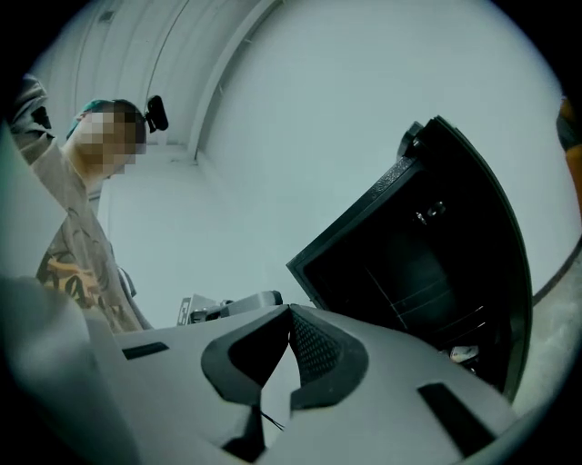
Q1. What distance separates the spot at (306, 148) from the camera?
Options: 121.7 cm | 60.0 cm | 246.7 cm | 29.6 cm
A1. 60.0 cm

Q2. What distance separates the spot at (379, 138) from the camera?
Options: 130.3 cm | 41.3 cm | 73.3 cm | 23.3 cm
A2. 41.3 cm

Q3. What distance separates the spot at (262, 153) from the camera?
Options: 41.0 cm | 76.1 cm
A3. 76.1 cm

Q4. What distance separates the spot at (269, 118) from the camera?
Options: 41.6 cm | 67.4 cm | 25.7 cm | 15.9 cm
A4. 67.4 cm

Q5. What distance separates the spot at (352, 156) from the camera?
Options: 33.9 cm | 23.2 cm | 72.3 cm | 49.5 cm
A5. 49.5 cm

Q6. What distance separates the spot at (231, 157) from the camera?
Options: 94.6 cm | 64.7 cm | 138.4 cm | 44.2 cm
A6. 94.6 cm

